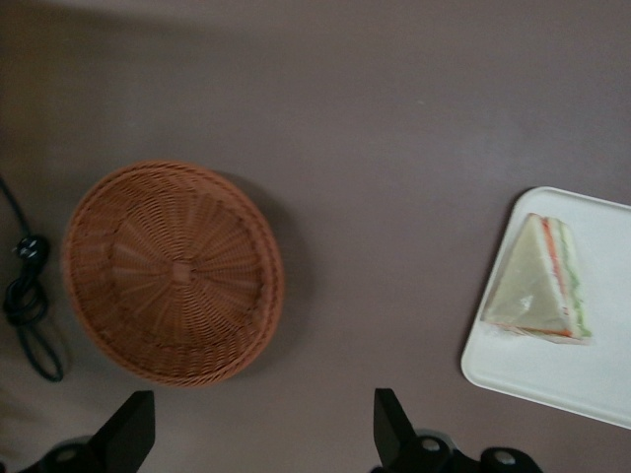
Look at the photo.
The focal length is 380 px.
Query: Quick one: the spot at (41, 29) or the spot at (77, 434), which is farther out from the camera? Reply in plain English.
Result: Between the spot at (77, 434) and the spot at (41, 29), the more distant from the lens is the spot at (77, 434).
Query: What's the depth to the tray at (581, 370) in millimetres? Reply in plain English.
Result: The distance between the lens and the tray at (581, 370) is 481 mm.
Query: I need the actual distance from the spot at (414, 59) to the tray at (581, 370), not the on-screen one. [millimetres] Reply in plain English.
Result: Between the spot at (414, 59) and the tray at (581, 370), the distance is 439 mm.
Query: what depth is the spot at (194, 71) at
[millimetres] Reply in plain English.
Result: Looking through the camera, the spot at (194, 71) is about 491 mm away.
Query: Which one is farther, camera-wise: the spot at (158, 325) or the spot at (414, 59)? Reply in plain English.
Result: Comparing the spot at (414, 59) and the spot at (158, 325), the more distant object is the spot at (158, 325).
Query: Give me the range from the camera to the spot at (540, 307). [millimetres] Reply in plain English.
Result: The spot at (540, 307) has a depth from the camera of 463 mm.
